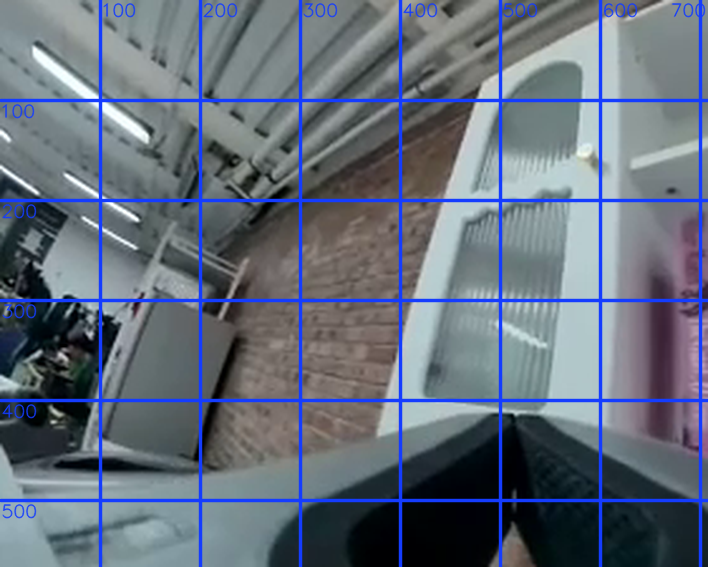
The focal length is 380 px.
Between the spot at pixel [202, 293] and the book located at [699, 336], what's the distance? 338.6 centimeters
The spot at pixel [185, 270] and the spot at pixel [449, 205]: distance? 306.7 centimeters
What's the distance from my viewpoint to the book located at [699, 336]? 22.7 centimeters
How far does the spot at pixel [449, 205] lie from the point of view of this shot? 58.3 centimeters
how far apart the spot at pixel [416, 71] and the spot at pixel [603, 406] 162.1 centimeters
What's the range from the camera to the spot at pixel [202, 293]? 327.0 centimeters
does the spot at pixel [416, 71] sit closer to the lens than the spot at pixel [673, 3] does no
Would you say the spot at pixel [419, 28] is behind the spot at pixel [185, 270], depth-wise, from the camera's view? no
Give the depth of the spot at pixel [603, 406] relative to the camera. 26.0 centimeters
